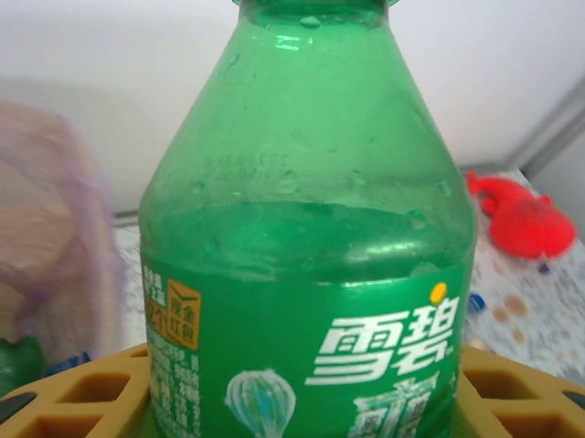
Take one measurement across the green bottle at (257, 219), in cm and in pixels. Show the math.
Actual span ≈ 5.3 cm
Endpoints: (139, 219), (475, 219)
Apparent span = 475 − 139 = 336 px
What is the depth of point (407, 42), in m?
0.491
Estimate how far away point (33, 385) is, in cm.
6.8
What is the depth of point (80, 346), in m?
0.373
